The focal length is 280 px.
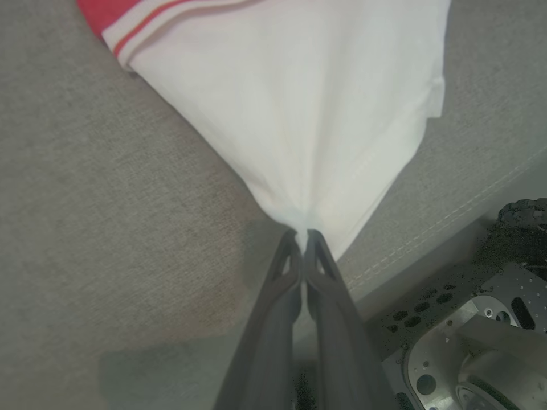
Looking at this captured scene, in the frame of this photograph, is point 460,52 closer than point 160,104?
No

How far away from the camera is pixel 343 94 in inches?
5.05

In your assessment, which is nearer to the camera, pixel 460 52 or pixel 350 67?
pixel 350 67

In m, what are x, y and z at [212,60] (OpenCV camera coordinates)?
(-0.025, -0.060, 0.122)

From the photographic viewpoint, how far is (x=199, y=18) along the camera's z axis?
0.384ft

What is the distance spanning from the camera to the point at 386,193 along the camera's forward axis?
14.6cm

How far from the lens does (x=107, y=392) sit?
4.67 inches

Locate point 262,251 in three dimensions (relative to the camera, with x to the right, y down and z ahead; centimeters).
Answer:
(-0.5, 2.2, 13.1)

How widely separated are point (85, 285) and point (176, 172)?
5.9cm

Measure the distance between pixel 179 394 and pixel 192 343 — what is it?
2.4 centimetres

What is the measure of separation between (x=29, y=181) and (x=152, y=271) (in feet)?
0.19

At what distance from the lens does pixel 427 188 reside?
15.0 centimetres

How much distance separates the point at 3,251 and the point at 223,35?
0.12 metres

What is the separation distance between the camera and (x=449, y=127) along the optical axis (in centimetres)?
15.1

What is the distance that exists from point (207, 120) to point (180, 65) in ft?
0.08

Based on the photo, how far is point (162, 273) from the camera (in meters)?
0.12

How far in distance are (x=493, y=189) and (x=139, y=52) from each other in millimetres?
199

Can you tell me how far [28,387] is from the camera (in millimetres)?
113

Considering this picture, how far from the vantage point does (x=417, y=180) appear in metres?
0.15

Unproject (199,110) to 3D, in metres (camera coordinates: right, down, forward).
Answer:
(-0.031, -0.039, 0.123)
